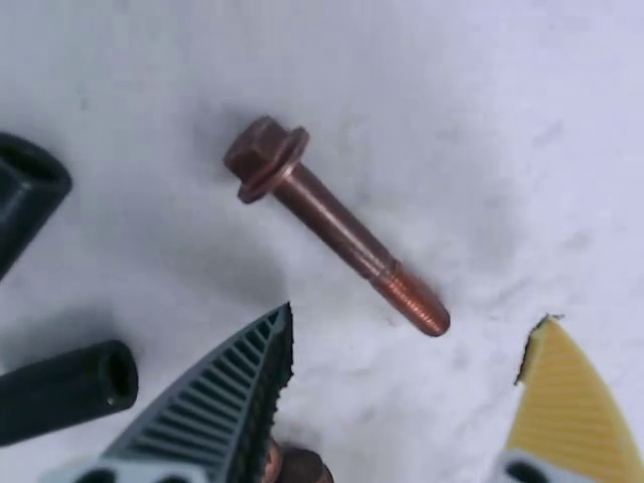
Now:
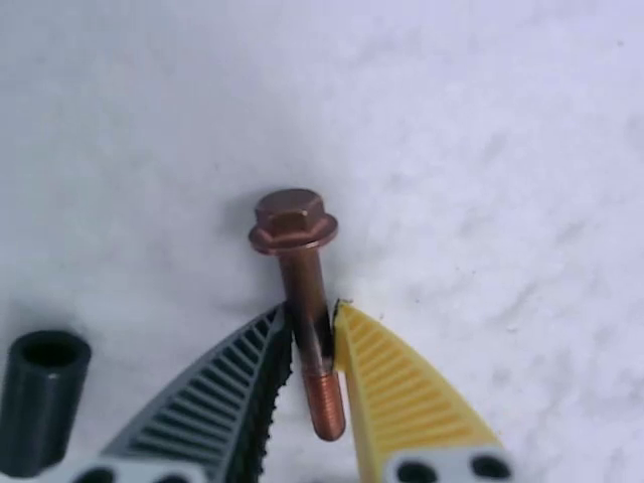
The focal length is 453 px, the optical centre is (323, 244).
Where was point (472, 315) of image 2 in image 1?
[456, 271]
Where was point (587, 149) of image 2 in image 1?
[613, 148]
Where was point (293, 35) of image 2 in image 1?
out of view
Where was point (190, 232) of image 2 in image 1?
[222, 79]
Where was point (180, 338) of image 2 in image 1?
[164, 192]
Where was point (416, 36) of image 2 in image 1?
out of view
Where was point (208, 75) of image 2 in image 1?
out of view
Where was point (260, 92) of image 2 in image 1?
out of view
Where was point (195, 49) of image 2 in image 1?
out of view
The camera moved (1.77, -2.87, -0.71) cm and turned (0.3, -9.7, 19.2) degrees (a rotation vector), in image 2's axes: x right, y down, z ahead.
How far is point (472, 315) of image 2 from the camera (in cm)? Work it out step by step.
Same point in image 1: (456, 271)
Lens distortion: small
Corrected for the turn = (456, 271) rotated by (-0.3, 9.7, -19.2) degrees = (545, 214)
Shift in y = 214 - 315 = -101 px
Pixels from centre = 214 - 244 = -30 px
Depth = (focal length * move down - pixels from centre * move ahead) / shift = (453 * (-2.87) - (-30) * (-0.71)) / (-101) = (-1300.11 - 21.3) / (-101) = -1321.41 / (-101) = 13.1 cm
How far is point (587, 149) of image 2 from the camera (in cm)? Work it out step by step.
Same point in image 1: (613, 148)
Lens distortion: small
Corrected for the turn = (613, 148) rotated by (-0.3, 9.7, -19.2) degrees = (676, 23)
Shift in y = 23 - 149 = -126 px
Pixels from centre = 23 - 244 = -221 px
Depth = (focal length * move down - pixels from centre * move ahead) / shift = (453 * (-2.87) - (-221) * (-0.71)) / (-126) = (-1300.11 - 156.91) / (-126) = -1457.02 / (-126) = 11.6 cm
